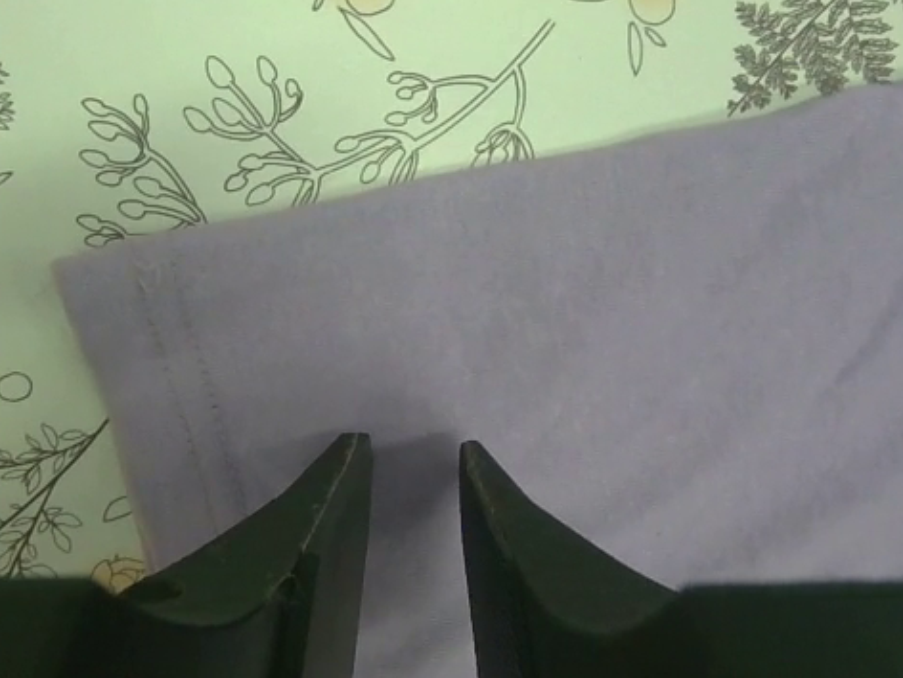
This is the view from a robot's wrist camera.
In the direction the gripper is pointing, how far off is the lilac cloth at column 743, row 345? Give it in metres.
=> 0.027
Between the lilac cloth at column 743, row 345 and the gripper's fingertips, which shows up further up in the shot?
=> the lilac cloth at column 743, row 345
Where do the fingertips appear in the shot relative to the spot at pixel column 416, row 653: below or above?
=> above
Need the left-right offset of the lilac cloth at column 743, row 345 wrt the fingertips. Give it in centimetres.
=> right by 7.3
